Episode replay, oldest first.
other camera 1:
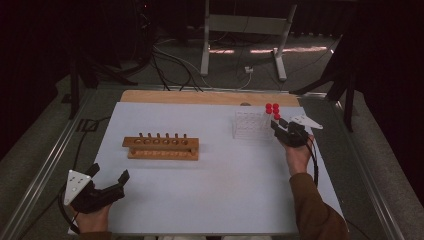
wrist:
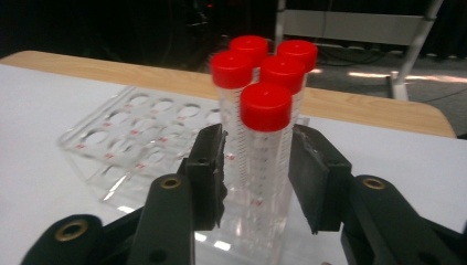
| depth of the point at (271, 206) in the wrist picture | 0.12 m |
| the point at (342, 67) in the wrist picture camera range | 1.64 m |
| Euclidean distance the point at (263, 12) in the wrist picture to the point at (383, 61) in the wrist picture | 0.98 m |
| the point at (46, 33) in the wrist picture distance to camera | 1.20 m |
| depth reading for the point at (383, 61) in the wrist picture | 1.68 m |
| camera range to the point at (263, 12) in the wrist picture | 1.95 m |
